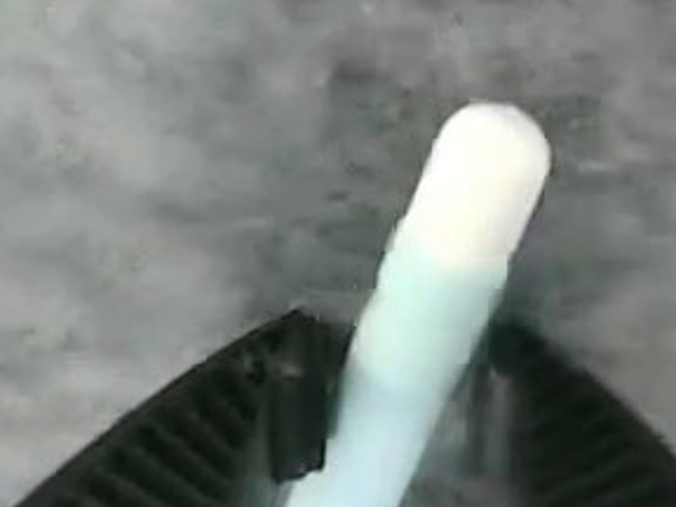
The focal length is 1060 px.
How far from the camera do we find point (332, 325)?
11.7cm

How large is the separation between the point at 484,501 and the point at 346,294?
1.34 inches

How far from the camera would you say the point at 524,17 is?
0.100 metres

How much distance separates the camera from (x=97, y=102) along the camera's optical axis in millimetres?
108

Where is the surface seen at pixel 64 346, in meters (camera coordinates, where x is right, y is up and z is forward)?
(-0.031, -0.010, 0.124)

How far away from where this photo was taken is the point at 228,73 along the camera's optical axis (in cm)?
10.6

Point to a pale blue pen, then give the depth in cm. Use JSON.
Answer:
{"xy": [430, 273], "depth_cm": 10.1}

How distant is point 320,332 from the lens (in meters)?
0.116

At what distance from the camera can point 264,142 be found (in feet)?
0.358

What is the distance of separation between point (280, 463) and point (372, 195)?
0.096ft

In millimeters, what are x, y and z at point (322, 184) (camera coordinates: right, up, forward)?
(-2, 7, 111)

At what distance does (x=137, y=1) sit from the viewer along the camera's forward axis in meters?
0.103

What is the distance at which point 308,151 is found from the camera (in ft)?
0.359

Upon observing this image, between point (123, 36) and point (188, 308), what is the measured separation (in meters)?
0.032

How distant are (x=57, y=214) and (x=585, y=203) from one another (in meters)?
0.056
